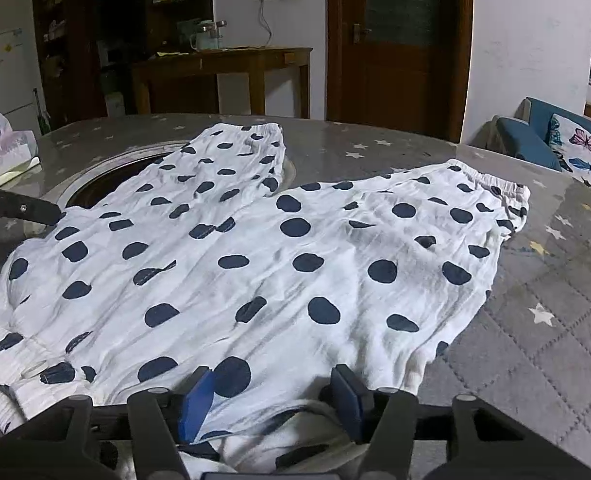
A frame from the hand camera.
Query: How far off is the surface at x=202, y=154 from whoever took this picture? No need to be exact.
Result: 46 centimetres
Query: What depth does the camera see the surface at x=366, y=224 at? No need to be exact.
Result: 28 centimetres
Query: Could you figure out which of the surface at x=253, y=412 and the surface at x=388, y=103 is farther away?
Result: the surface at x=388, y=103
Query: So is the surface at x=286, y=236 further from the camera than 50 centimetres, would you say? Return a boolean.
Result: false
Query: Checking: how far is the surface at x=253, y=412 from the surface at x=383, y=223? No need to be exact.
Result: 19 centimetres
